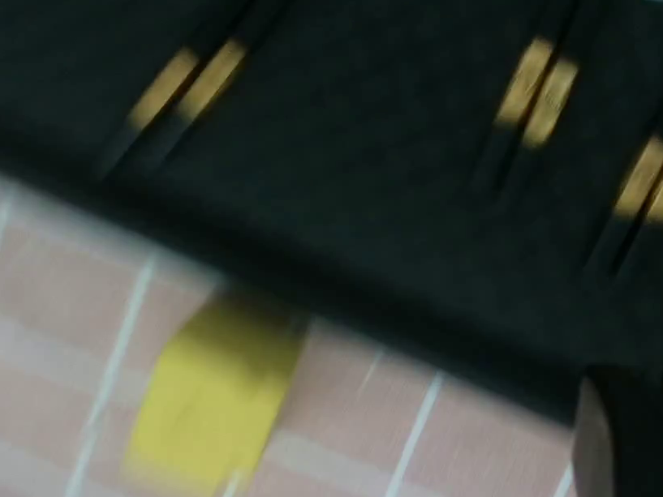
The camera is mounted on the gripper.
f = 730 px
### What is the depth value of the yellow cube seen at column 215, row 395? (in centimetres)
19.7 centimetres

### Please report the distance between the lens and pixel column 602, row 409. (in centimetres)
10.0 centimetres

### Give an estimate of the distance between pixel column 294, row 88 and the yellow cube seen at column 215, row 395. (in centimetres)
8.9 centimetres

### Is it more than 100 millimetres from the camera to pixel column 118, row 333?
yes

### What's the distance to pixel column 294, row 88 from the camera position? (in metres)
0.210 metres

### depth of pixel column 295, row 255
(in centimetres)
21.9 centimetres

